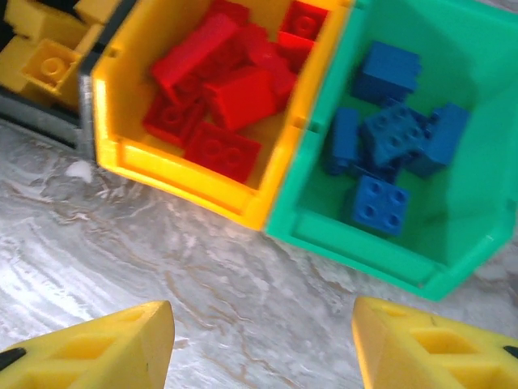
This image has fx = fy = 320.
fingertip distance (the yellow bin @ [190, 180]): 12.7 centimeters.
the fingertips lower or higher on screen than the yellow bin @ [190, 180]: Lower.
